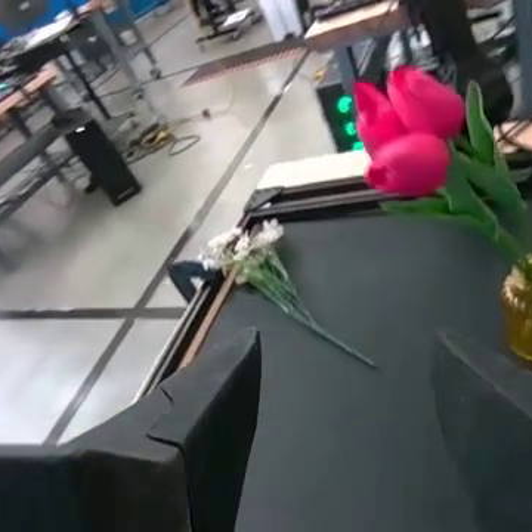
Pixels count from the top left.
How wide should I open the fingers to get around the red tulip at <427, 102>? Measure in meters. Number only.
0.030
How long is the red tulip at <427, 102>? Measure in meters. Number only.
0.045
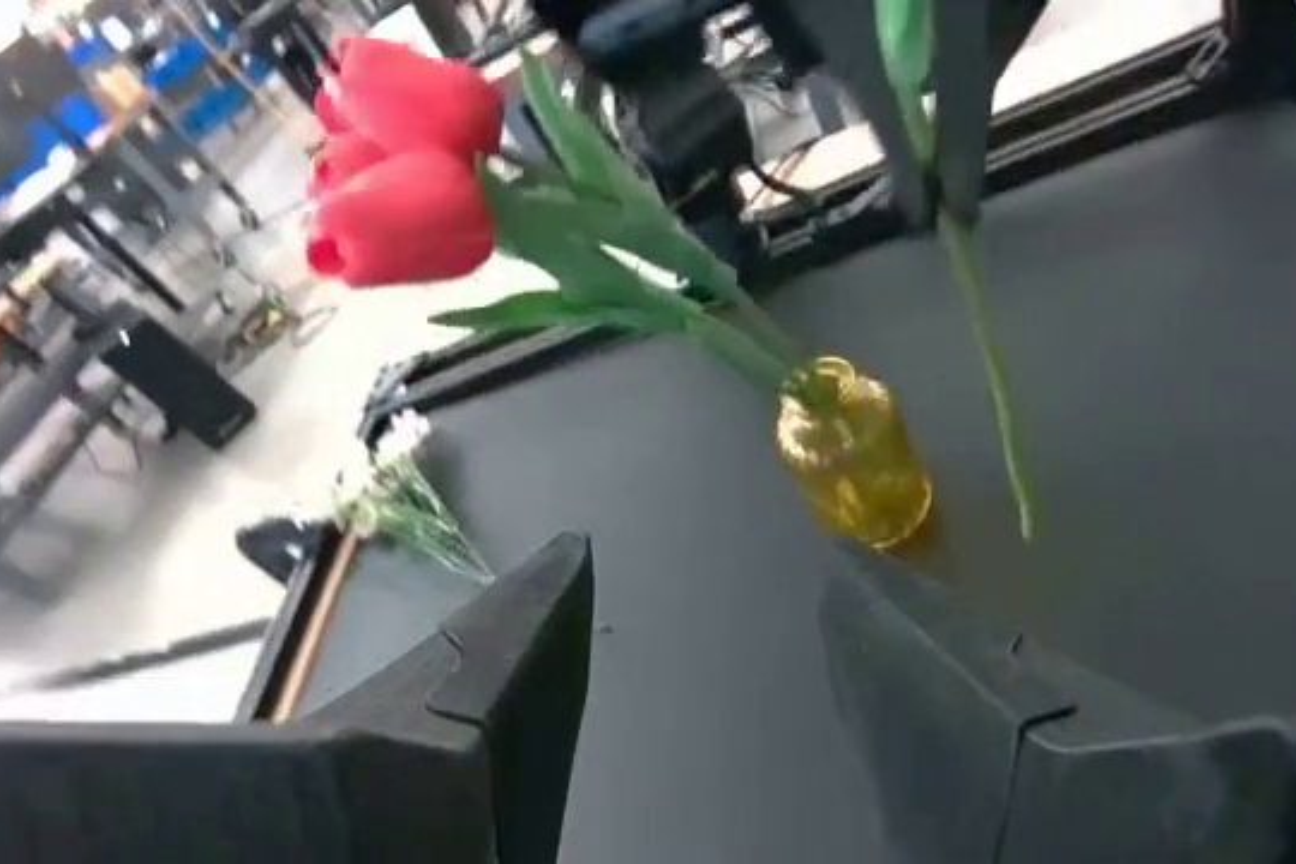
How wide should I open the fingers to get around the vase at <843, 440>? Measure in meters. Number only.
0.056
